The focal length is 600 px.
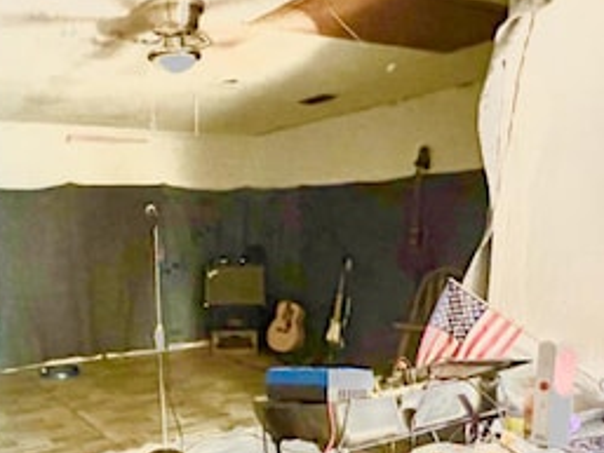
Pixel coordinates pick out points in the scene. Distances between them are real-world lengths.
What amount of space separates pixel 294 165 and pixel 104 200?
171 centimetres

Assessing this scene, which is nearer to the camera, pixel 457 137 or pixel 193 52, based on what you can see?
pixel 193 52

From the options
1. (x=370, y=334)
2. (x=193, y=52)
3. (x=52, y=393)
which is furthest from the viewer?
(x=370, y=334)

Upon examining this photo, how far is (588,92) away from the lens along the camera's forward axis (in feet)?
5.73

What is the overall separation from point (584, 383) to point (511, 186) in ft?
1.87

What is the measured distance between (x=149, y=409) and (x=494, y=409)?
8.37 feet

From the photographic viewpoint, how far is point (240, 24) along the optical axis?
2.73 metres

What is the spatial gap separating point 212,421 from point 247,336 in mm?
1788

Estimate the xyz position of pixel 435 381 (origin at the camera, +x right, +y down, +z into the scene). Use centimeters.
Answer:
(31, 39, 154)

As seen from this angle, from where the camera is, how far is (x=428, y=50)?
11.2 feet

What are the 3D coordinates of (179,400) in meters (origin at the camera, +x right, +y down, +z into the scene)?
(-0.83, 1.18, 3.84)

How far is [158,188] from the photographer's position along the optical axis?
204 inches

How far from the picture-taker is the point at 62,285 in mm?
4588

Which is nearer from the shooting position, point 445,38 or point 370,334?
point 445,38

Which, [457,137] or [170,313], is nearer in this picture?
[457,137]

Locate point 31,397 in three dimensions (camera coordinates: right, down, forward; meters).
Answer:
(-1.89, 1.19, 3.73)

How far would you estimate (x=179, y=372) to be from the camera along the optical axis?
453 centimetres

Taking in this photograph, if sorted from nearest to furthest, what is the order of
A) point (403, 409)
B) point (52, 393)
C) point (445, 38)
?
point (403, 409), point (445, 38), point (52, 393)

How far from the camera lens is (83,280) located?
471cm

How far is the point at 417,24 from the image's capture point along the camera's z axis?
2966 millimetres

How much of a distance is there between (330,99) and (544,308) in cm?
295

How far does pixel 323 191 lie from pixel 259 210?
2.21 feet

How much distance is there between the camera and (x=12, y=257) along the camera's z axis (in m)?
4.38
